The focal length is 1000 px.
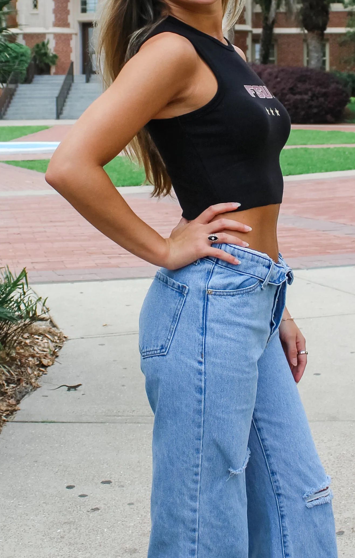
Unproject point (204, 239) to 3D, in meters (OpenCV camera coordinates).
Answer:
(0.05, -0.08, 1.97)

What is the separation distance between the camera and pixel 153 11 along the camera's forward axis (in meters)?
2.20

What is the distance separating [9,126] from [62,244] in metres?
25.5

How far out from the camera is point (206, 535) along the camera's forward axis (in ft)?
6.67

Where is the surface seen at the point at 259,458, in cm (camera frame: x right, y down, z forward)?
(18, 39, 215)

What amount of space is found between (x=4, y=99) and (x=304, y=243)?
31786mm

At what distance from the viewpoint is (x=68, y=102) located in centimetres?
4094

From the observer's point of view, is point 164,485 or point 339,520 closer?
point 164,485

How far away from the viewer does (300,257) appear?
8476 millimetres

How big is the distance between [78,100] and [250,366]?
1580 inches

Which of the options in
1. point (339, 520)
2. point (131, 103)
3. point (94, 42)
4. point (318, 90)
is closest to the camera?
point (131, 103)

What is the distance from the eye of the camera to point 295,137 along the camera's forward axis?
25.2 metres

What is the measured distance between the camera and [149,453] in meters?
4.10

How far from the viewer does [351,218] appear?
1085 centimetres

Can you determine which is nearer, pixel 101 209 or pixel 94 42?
pixel 101 209

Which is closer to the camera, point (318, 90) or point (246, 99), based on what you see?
point (246, 99)

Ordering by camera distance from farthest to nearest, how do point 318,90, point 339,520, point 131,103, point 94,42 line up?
point 318,90 → point 339,520 → point 94,42 → point 131,103

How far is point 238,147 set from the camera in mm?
2007

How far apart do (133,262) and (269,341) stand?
6378mm

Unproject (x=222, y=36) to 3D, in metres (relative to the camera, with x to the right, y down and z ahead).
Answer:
(0.10, -0.55, 2.24)

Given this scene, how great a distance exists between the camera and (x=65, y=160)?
1.89m

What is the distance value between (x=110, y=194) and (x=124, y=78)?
225 mm

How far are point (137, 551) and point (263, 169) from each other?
163cm
